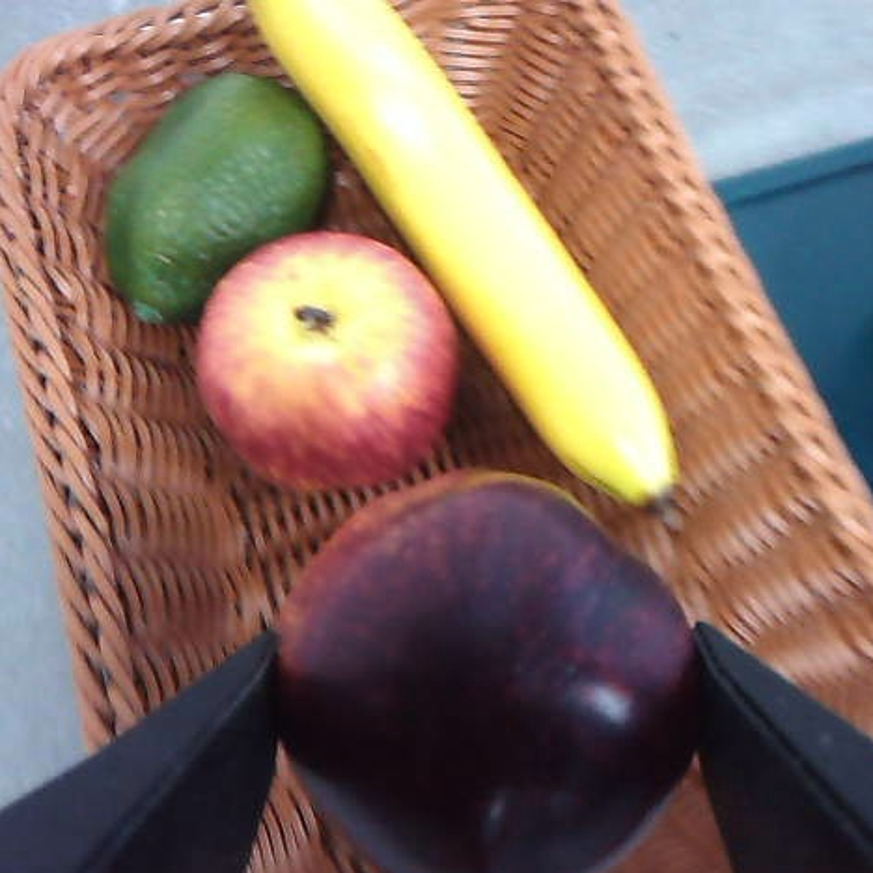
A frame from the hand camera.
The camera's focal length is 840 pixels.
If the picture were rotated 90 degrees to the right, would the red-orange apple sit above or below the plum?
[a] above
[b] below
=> [a] above
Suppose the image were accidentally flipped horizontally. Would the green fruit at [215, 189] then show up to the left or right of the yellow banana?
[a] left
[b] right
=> [b] right
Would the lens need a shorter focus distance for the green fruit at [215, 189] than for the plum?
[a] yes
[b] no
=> [b] no
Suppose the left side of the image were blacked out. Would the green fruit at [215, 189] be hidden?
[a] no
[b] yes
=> [b] yes
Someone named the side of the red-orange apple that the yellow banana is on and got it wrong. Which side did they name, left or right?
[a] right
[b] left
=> [b] left
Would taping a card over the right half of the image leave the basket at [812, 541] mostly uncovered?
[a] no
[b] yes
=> [a] no
